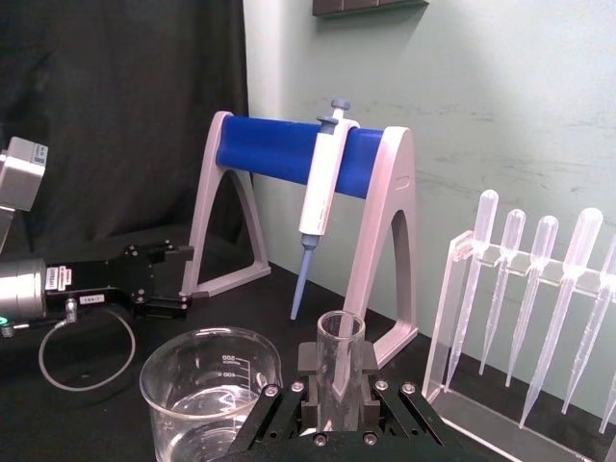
### Tell me if the point at [334, 247] is beyond 30 inches from the camera.
yes

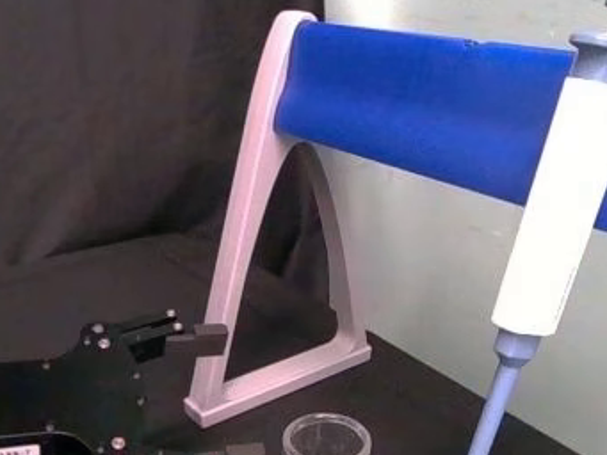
### Tell me if the point at [177, 18] is beyond 65 inches from the camera.
no

